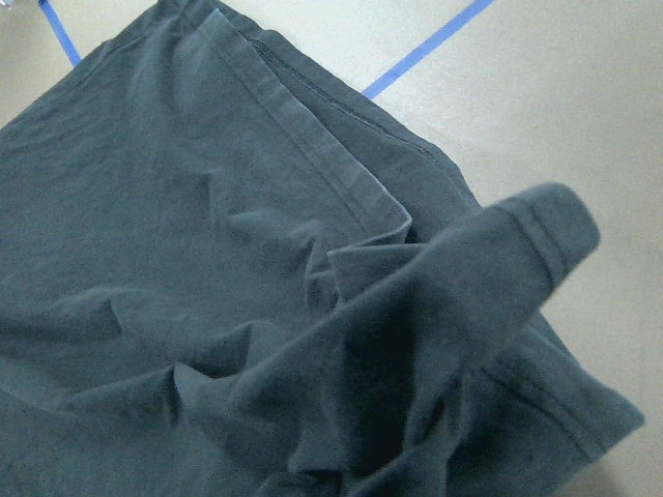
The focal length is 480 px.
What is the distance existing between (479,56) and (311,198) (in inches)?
5.69

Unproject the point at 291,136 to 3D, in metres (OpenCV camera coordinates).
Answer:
(-0.028, -0.074, 0.321)

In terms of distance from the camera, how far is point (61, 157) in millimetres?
385

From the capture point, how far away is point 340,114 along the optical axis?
1.045ft

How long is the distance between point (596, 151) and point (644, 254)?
0.06m

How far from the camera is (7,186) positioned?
39.1cm

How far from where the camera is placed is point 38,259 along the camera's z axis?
0.35 m

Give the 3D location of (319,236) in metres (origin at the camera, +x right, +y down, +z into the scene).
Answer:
(-0.008, -0.006, 0.276)

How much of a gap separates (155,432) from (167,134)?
0.20m

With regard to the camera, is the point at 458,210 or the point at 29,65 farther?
the point at 29,65

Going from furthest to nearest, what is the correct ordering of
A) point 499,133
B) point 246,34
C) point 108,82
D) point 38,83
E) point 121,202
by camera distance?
point 38,83 > point 108,82 > point 246,34 > point 121,202 > point 499,133

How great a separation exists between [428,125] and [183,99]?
0.606 feet

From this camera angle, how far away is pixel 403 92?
31.9cm

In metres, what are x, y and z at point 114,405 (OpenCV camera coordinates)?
(-0.127, 0.092, 0.278)

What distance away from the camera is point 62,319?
1.031ft

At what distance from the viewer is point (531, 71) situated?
11.67 inches

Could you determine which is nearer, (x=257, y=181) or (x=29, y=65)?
(x=257, y=181)

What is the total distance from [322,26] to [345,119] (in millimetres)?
94

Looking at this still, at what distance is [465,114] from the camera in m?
0.30

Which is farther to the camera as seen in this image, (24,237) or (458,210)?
(24,237)

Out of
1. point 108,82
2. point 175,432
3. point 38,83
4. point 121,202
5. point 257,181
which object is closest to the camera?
point 175,432

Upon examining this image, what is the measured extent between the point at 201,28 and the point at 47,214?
190mm

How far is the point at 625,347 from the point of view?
23.3 centimetres
